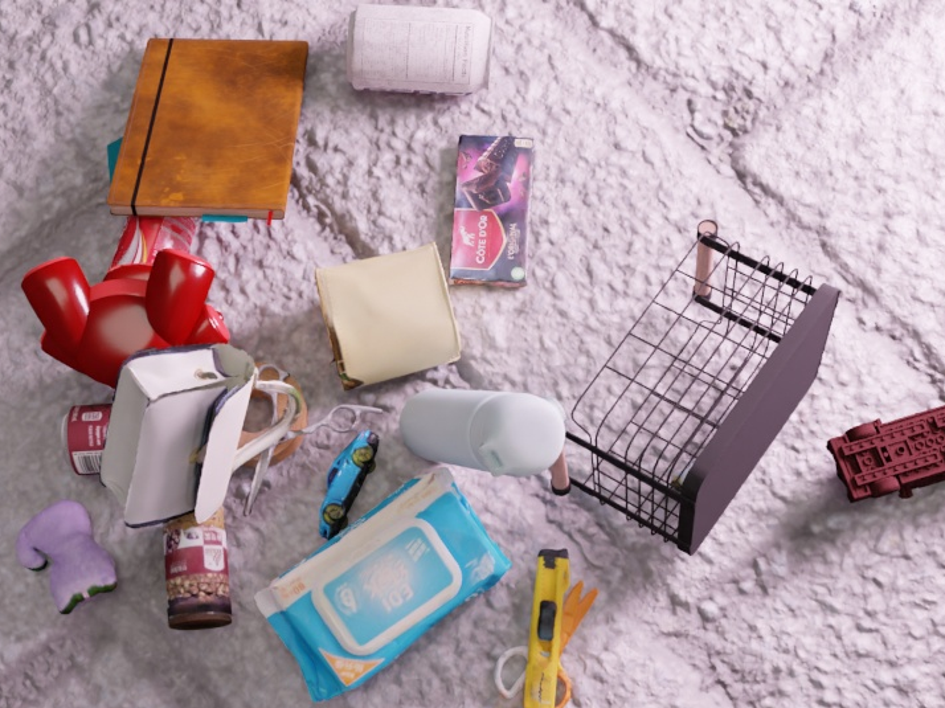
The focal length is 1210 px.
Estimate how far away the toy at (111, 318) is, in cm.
104.6
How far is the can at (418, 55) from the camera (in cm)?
116.5
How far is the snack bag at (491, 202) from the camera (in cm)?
115.2
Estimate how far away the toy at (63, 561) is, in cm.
108.5
